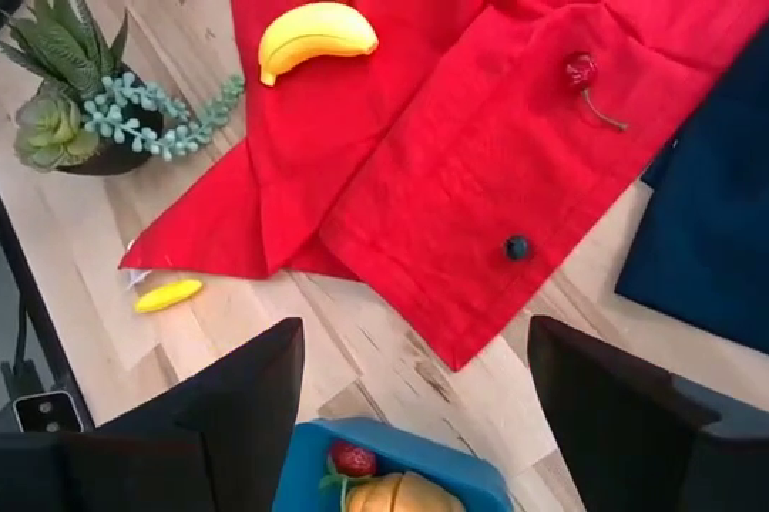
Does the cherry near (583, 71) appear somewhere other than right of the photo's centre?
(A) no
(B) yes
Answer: A
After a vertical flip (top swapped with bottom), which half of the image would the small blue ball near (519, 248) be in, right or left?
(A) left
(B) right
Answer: B
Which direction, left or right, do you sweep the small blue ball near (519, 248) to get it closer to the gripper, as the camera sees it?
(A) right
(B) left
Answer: B
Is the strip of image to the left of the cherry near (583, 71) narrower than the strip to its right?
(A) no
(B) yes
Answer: A
